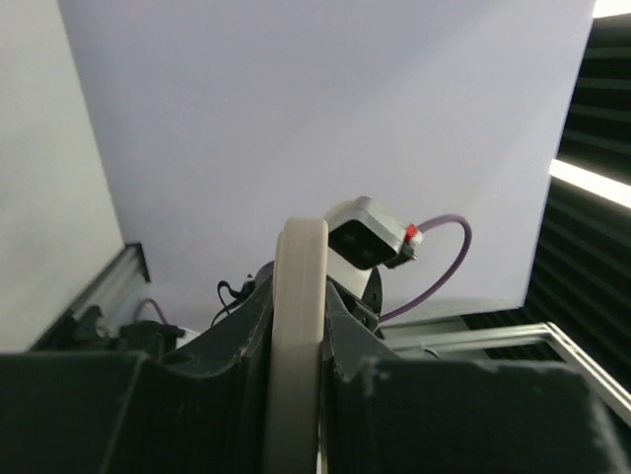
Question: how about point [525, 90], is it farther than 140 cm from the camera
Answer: No.

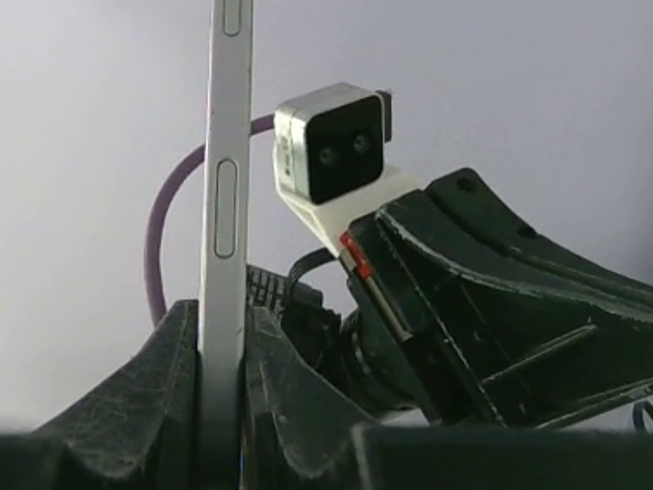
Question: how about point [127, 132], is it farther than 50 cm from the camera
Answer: Yes.

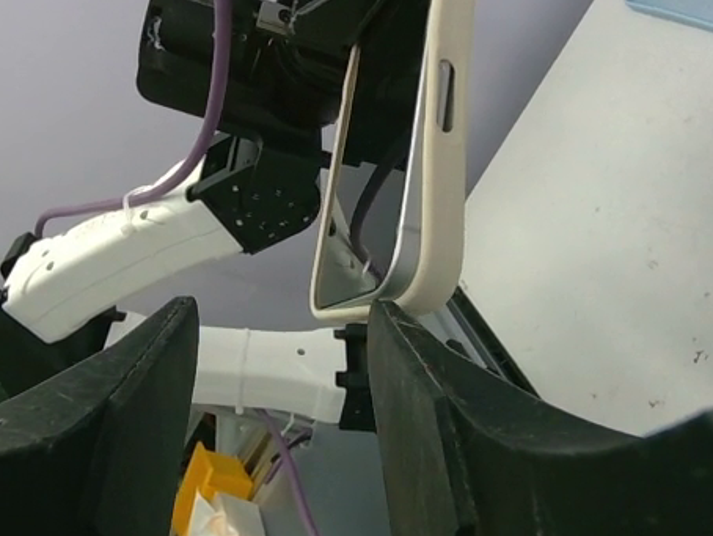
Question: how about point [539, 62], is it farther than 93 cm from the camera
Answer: No.

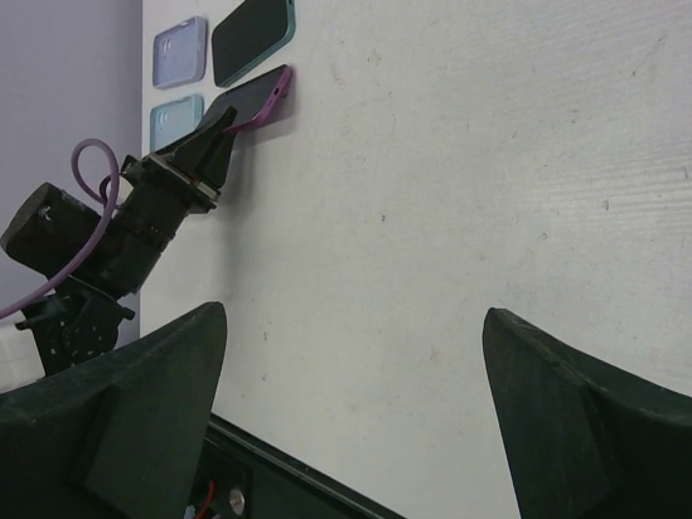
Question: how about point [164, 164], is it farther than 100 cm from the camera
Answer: No.

